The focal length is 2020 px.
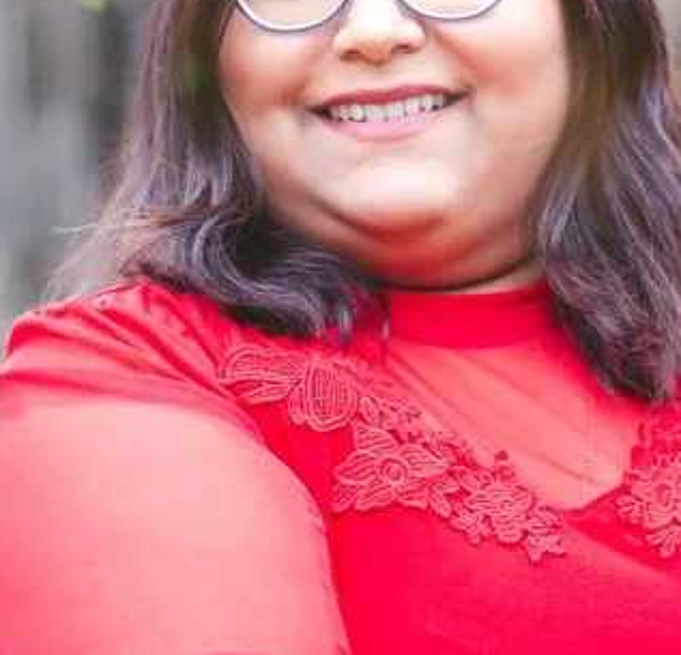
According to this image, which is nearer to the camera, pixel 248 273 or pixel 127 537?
pixel 127 537

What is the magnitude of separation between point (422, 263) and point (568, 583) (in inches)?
13.0

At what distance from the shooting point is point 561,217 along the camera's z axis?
1804mm

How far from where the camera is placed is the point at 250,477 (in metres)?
1.53

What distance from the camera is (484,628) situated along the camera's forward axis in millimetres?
1590

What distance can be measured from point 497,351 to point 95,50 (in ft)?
15.7

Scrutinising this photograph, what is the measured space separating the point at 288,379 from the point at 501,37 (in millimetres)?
349

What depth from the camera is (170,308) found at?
168 centimetres

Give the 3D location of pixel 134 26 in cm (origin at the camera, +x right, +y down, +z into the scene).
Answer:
(-63, -92, 618)

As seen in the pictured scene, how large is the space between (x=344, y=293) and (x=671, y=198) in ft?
1.20

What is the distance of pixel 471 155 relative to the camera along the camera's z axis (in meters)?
1.73

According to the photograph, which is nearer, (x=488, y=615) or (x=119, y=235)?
(x=488, y=615)

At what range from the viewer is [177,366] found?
5.30 feet

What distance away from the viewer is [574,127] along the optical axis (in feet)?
6.01

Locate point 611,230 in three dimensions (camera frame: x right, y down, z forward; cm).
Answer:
(25, -9, 185)

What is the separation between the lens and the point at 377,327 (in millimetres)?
1742

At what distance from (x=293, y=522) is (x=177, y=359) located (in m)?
0.18

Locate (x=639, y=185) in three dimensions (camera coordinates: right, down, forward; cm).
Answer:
(28, -13, 186)

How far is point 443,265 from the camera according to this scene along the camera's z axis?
70.5 inches

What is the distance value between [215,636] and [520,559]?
29 cm

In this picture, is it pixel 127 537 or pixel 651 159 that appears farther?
pixel 651 159
